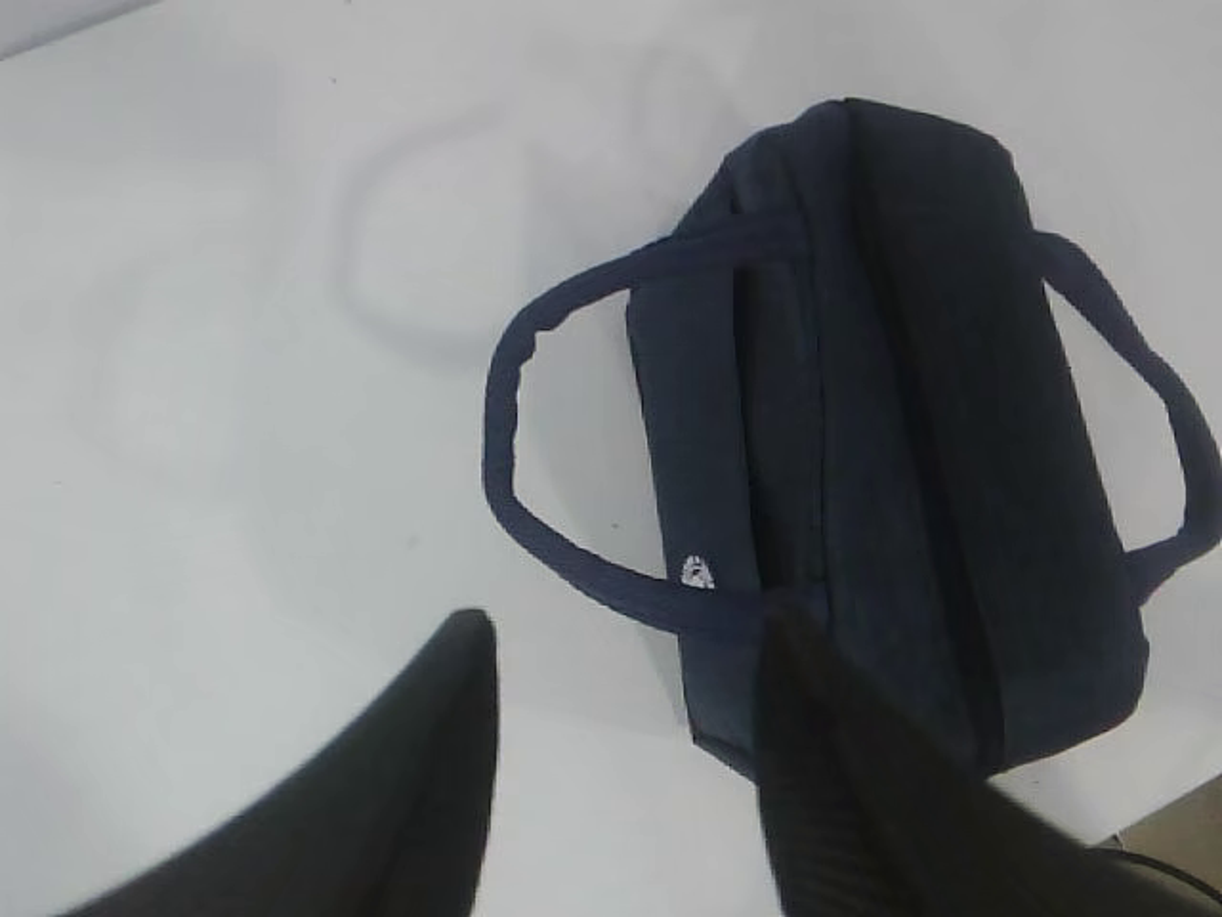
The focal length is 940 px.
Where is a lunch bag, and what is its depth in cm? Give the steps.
Position in the image: (871, 453)
Endpoints: (676, 232), (1064, 748)
Span in pixels = √((1064 - 676)² + (748 - 232)²) = 646 px
Real span ≈ 19.9 cm
Distance from the camera = focal length · real span / span in pixels = 940 · 19.9 / 646 = 29.0 cm
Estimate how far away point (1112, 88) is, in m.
0.520
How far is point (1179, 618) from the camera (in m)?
0.472
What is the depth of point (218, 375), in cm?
45.9
